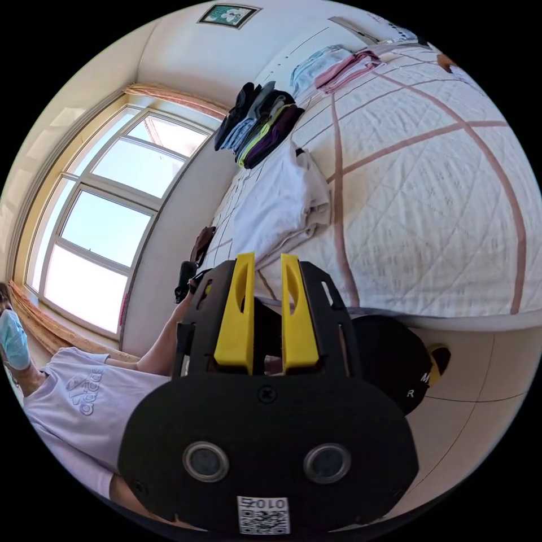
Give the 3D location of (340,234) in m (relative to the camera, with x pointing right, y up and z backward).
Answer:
(0.079, 0.048, -0.168)

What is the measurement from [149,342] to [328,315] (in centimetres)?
170.0

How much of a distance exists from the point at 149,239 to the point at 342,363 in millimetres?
1688

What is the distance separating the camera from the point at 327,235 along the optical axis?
0.183 meters

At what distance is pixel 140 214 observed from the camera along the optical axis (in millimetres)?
1283

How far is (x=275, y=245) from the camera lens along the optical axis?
250 millimetres

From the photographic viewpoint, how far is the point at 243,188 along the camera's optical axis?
2.450ft

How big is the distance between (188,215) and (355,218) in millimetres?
1587

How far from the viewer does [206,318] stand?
74 millimetres

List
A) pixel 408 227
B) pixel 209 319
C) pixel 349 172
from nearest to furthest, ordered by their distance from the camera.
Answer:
pixel 209 319 < pixel 408 227 < pixel 349 172

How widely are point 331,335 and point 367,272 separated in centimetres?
11.7

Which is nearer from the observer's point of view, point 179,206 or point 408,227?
point 408,227

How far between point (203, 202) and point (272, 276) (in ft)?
4.873

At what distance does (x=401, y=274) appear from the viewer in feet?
0.389

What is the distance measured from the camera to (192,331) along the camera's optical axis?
0.068 metres

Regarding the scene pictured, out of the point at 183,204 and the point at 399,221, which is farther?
the point at 183,204

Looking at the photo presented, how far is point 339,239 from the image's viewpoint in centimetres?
16.9

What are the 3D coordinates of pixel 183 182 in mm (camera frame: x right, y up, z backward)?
(-907, 974, -1318)

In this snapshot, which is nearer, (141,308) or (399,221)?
(399,221)

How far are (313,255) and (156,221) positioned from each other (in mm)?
1641

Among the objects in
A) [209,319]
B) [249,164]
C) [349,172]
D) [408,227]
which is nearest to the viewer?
[209,319]

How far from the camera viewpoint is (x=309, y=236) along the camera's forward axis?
8.14 inches

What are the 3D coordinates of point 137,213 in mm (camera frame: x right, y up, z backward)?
(-1439, 677, -1264)
